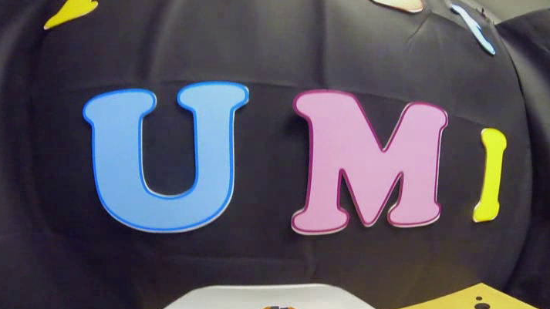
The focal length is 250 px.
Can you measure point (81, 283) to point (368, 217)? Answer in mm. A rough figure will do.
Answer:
773mm or so.
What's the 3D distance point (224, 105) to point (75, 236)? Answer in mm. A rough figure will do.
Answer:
Around 493mm.
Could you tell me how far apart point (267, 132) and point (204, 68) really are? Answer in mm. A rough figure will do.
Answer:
Roughly 185mm in a straight line.
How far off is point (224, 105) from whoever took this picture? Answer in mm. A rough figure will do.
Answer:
Close to 433mm.
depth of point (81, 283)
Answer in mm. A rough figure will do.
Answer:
Point (81, 283) sits about 424mm away.
